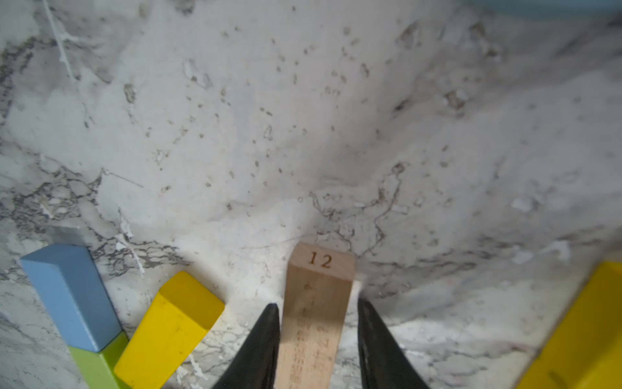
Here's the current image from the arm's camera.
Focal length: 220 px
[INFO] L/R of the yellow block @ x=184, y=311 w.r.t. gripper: Left
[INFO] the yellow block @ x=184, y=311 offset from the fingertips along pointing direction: 0.005m
